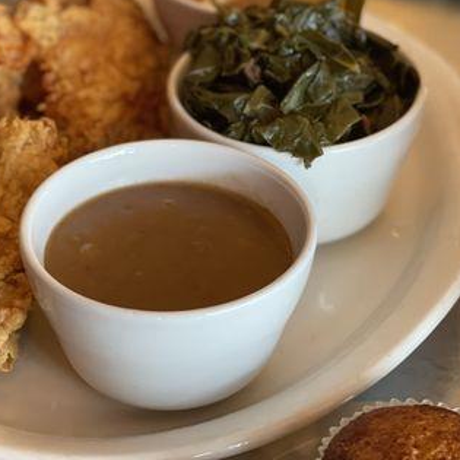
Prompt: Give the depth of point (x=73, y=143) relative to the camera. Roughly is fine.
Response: Depth: 65 cm.

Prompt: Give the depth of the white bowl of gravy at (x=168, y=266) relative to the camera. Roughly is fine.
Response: Depth: 56 cm.

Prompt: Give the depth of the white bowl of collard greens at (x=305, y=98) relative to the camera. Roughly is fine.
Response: Depth: 62 cm.

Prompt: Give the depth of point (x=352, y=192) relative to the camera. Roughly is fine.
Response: Depth: 63 cm.

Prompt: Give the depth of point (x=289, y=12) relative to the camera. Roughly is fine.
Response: Depth: 65 cm.

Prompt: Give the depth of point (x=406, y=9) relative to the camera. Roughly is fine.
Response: Depth: 82 cm.

